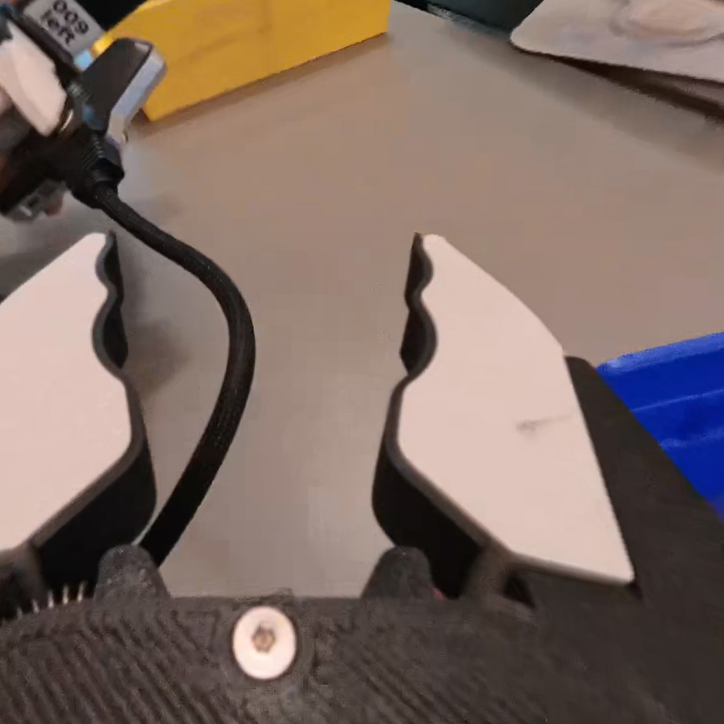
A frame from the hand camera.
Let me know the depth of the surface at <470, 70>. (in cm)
46.6 cm.
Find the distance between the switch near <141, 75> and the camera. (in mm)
186 mm.
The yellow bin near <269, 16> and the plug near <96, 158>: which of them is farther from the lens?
The yellow bin.
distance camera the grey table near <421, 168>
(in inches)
15.4 in.
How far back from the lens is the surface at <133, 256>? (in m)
0.348 m.
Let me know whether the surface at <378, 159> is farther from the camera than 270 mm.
Yep.
